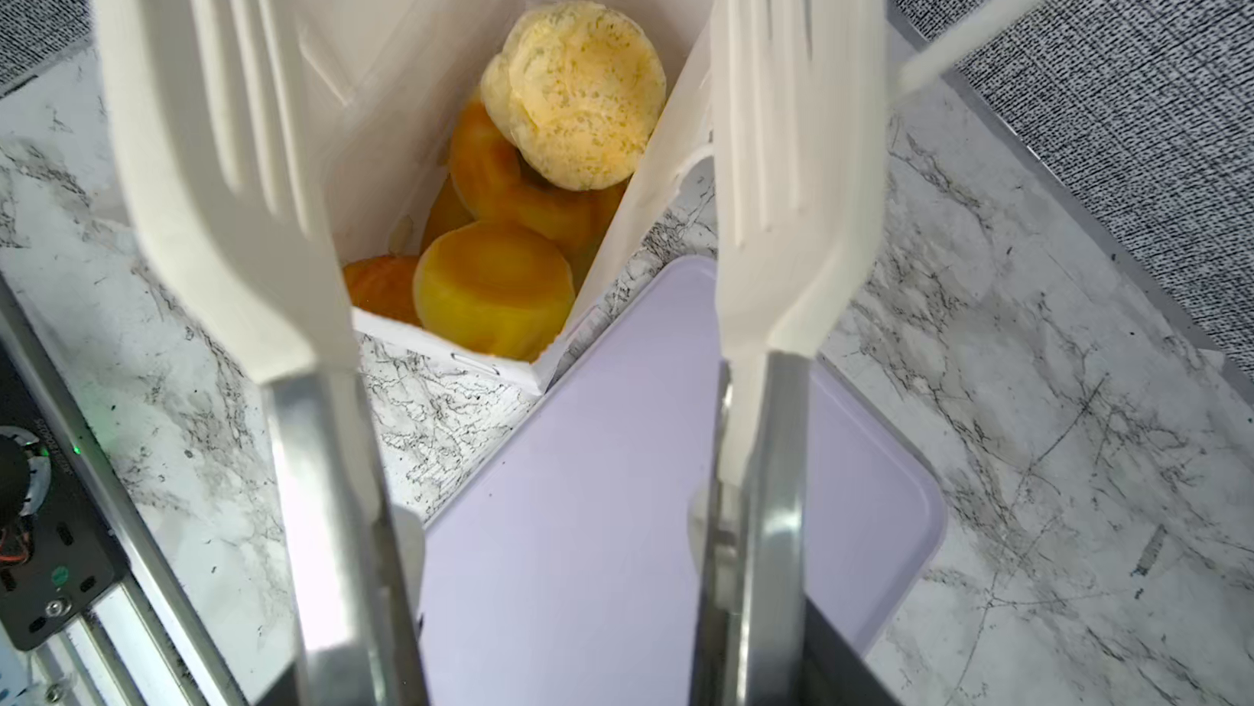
The span of the orange bun from edge to edge is 6.6 centimetres.
The distance between the lens and the orange bun is 21.8 centimetres.
